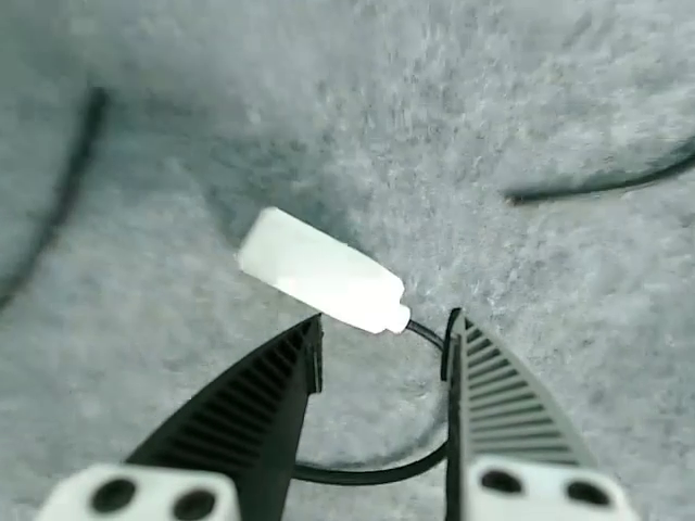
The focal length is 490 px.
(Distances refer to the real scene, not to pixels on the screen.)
**Question:** The spot at [630, 256] is how far from the spot at [639, 322]?
**Answer:** 0.9 inches

**Question:** The spot at [514, 415] is how far from the spot at [405, 61]?
**Answer:** 4.5 inches

**Question:** The spot at [456, 341] is how far from the spot at [146, 33]?
**Answer:** 5.4 inches

